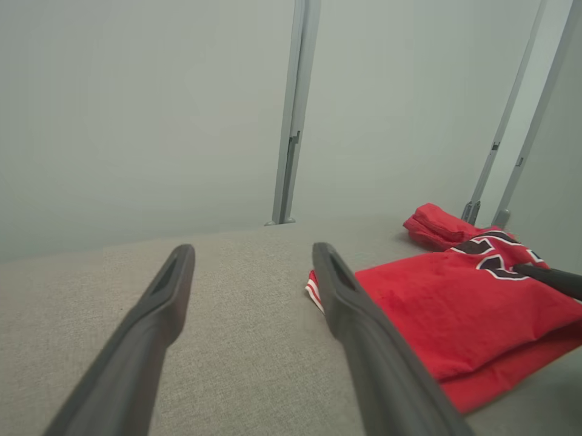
The surface at column 569, row 287 or the surface at column 425, row 139: which one is farther away from the camera?
The surface at column 425, row 139
In this picture, how far from the camera is the surface at column 259, row 145?
About 768 mm
Tell me the distance from the viewpoint to the surface at column 335, row 195.
About 992 mm
